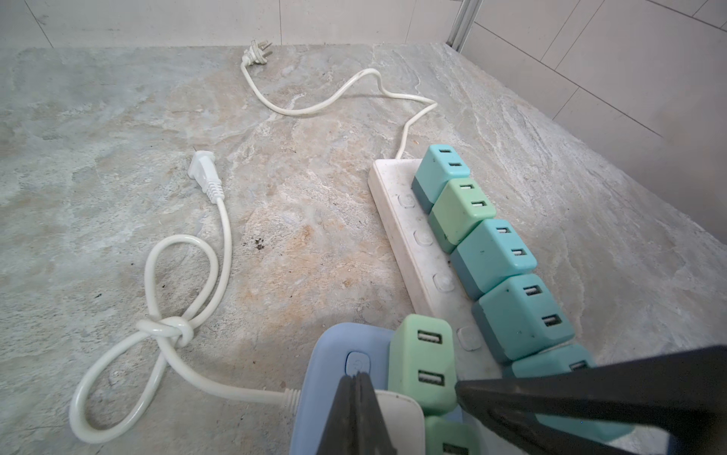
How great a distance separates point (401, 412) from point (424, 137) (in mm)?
319

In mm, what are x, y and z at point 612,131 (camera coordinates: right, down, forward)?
(484, -187, 475)

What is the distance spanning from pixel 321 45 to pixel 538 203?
0.41 meters

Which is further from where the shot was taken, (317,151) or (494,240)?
(317,151)

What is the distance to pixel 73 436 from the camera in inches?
5.23

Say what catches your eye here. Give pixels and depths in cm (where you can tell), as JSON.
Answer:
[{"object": "white power strip", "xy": [409, 240], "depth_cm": 20.7}, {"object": "white charger block", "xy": [397, 410]}]

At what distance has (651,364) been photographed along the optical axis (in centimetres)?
7.0

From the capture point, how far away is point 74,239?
0.19 meters

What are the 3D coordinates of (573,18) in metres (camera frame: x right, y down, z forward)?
(0.410, -0.383, 0.474)

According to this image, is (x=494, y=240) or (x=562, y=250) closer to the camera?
(x=494, y=240)

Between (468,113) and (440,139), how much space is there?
0.10 meters

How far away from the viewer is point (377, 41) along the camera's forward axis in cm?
54.0

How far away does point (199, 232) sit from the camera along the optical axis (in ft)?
0.68

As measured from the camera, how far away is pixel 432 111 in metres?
0.38

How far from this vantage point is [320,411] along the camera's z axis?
0.11 metres

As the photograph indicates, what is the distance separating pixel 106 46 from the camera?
0.33 metres

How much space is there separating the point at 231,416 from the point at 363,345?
0.300 feet

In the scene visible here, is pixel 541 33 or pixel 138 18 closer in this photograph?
pixel 138 18
